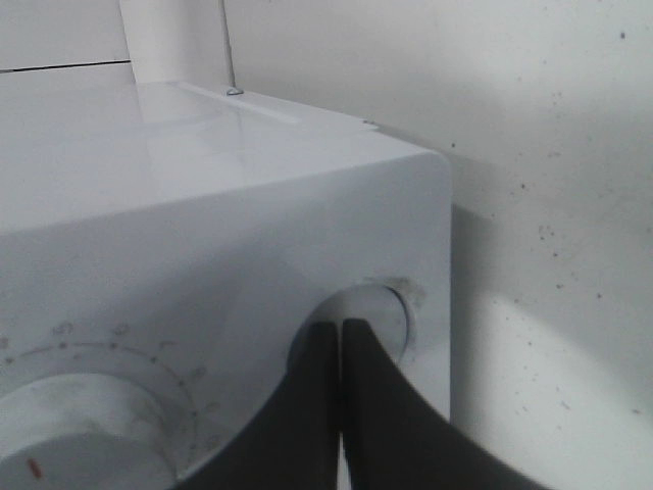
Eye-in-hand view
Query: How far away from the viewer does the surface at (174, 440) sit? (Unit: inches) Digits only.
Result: 4.2
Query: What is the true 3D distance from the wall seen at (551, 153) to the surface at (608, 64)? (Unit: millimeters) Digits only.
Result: 22
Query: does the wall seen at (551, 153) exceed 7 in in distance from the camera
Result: no
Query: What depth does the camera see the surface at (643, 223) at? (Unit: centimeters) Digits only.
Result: 9.6
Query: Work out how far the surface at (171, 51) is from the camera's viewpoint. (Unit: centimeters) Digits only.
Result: 49.9
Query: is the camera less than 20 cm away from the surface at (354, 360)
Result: yes
